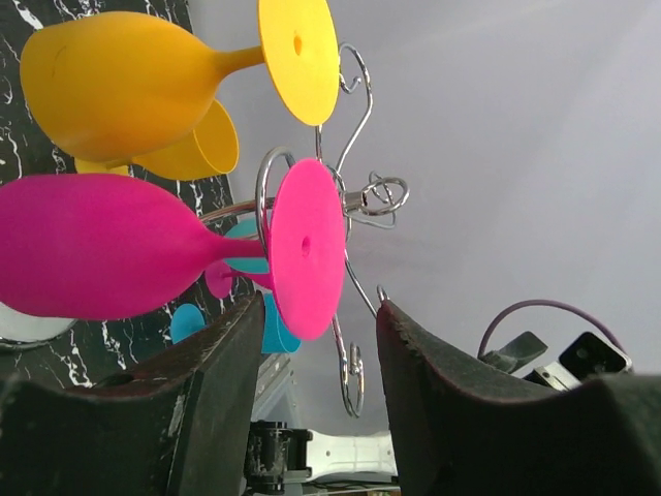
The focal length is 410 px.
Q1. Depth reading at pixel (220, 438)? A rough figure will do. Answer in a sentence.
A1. The depth is 9 cm.

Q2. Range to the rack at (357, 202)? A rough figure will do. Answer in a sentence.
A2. The depth is 26 cm.

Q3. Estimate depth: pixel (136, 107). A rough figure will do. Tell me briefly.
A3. Somewhere near 21 cm.

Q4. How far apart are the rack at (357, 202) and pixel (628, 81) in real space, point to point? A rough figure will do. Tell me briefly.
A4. About 54 cm apart.

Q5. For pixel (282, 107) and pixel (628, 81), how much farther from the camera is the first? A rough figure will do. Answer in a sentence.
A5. Depth difference is 18 cm.

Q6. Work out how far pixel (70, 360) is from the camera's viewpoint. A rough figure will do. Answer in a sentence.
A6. Its depth is about 41 cm.

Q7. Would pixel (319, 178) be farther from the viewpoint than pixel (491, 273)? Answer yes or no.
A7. No

